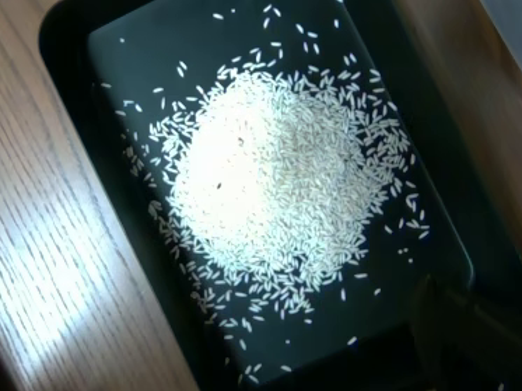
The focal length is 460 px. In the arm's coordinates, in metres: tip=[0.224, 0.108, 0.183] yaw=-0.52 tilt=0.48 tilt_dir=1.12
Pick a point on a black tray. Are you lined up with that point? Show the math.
Black tray: at (132, 25)
Spot straight below the gripper: (202, 201)
Offset right in the image ≈ -0.046 m
Offset up in the image ≈ 0.110 m
Image right, in the arm's axes = (cos(yaw), sin(yaw)) = (cos(-0.52), sin(-0.52)) = (0.868, -0.497)
Image up, in the arm's axes = (-sin(yaw), cos(yaw)) = (0.497, 0.868)
Move = offset right × image right + offset up × image up = -0.046 × (0.868, -0.497) + 0.110 × (0.497, 0.868) = (0.015, 0.118) m
Target = tip + move = (0.224, 0.108) + (0.015, 0.118) = (0.239, 0.226) m
Distance to move = √(0.015² + 0.118²) = 0.119 m
Lined up (within 0.02 m)? 0.119 ≥ 0.02, so no
